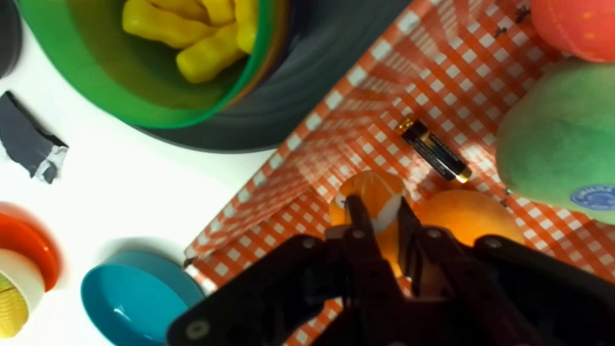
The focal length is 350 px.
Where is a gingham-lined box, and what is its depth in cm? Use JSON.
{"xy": [294, 141], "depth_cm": 11.8}
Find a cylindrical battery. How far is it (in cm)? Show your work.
Pixel: (435, 151)
Edges: (402, 121), (466, 181)
Apparent span = √((466 − 402)² + (181 − 121)²) = 88 px
Physical span ≈ 5.0 cm
Depth = focal length × physical span / apparent span = 350 × 5.0 / 88 = 19.9 cm
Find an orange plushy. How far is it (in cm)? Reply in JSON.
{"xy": [470, 216], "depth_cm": 17.6}
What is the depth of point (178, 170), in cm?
26.7
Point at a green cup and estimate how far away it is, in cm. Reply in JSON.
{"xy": [72, 65], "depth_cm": 11.8}
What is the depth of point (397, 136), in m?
0.21
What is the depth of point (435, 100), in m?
0.20
